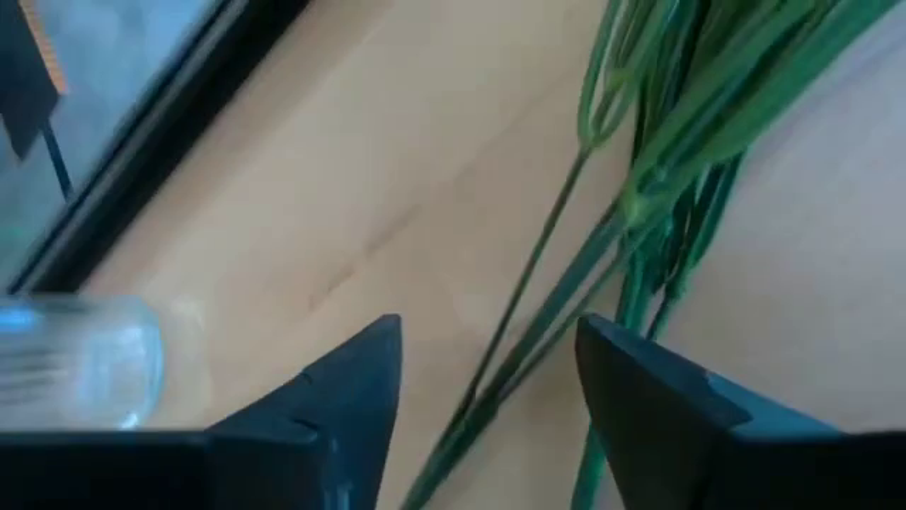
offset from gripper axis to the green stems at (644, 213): 3.7 centimetres to the right, 2.5 centimetres up.
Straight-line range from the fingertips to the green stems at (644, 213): 4.7 centimetres.
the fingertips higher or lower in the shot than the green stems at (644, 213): Lower.
